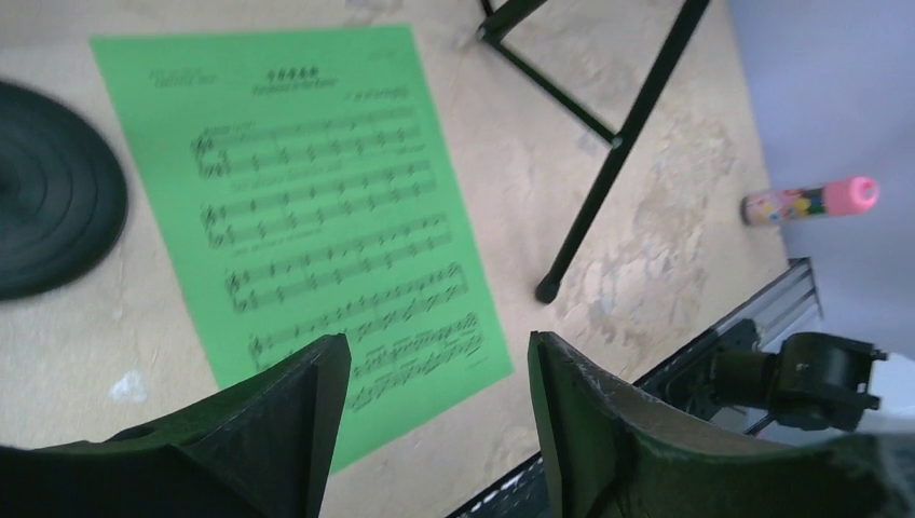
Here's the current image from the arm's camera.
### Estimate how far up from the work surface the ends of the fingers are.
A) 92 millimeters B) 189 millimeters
B) 189 millimeters

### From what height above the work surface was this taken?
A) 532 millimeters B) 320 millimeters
B) 320 millimeters

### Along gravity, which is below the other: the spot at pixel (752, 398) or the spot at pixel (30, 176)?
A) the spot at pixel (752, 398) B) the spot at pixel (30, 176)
B) the spot at pixel (30, 176)

